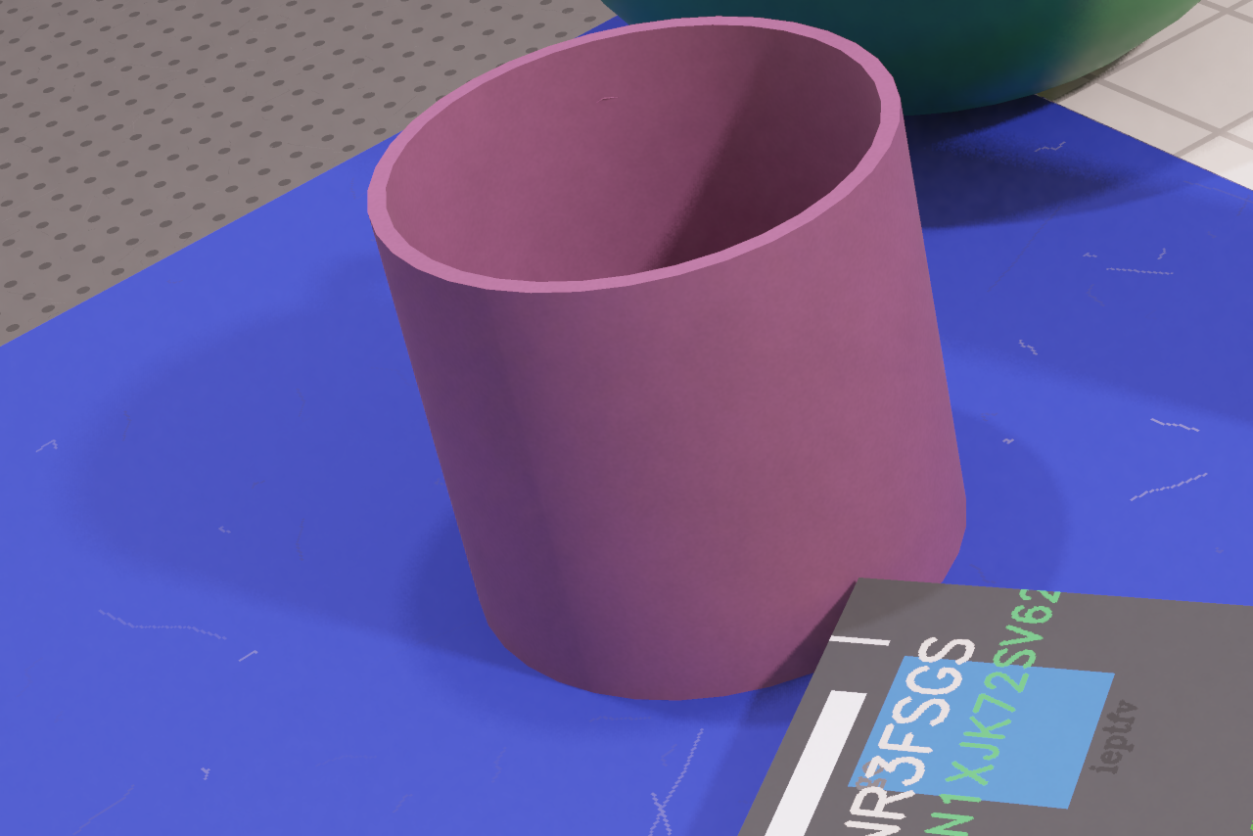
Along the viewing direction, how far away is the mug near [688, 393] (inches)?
17 inches

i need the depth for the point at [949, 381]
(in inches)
21 inches

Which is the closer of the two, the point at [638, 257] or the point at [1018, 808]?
the point at [1018, 808]

